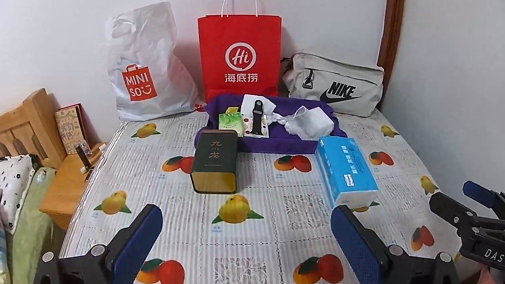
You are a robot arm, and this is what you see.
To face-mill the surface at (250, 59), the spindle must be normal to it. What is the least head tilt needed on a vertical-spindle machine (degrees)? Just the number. 90
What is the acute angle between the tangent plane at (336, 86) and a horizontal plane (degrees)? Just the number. 65
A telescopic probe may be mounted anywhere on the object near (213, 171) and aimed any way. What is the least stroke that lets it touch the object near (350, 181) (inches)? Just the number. 6.7
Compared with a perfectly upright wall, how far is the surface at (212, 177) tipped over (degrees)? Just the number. 3
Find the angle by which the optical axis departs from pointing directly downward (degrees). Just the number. 51
